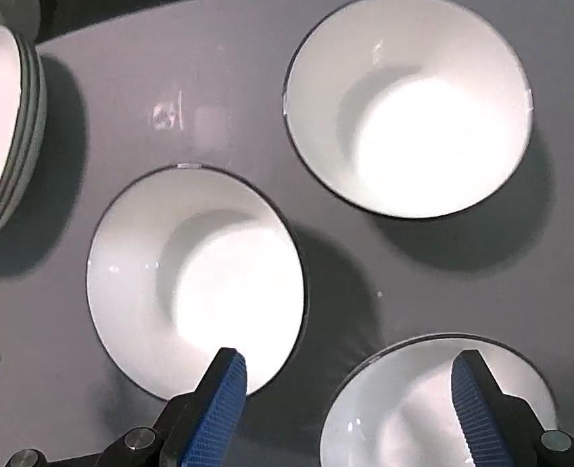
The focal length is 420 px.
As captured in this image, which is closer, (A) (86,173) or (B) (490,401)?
(B) (490,401)

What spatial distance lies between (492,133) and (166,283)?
18.1cm

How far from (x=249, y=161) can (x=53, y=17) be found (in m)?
0.552

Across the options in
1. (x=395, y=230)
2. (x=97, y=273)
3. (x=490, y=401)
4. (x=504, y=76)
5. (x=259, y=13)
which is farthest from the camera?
(x=259, y=13)

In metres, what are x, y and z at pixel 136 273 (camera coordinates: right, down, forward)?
(-0.077, 0.019, 0.203)

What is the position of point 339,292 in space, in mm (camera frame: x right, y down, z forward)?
(26, 30, 210)

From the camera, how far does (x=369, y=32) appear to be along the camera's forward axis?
0.578 feet

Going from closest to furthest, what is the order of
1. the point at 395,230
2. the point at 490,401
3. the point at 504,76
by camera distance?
1. the point at 490,401
2. the point at 504,76
3. the point at 395,230

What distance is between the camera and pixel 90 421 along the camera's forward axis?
23.8 centimetres

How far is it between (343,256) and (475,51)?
0.119 metres

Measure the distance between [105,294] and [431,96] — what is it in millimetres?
189

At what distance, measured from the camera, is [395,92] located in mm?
204

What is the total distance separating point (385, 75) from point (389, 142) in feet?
0.118

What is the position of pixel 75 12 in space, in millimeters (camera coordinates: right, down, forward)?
(-328, -328, 506)

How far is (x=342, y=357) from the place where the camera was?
0.208 m

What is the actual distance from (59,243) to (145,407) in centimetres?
11.7

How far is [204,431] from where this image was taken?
80mm

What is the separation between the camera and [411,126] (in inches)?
7.95

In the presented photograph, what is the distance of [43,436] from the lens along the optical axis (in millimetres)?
247

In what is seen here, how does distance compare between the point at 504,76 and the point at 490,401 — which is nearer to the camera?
the point at 490,401

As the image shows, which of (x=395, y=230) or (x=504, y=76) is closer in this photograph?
(x=504, y=76)

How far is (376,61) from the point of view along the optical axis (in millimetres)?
194

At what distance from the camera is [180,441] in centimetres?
7.4
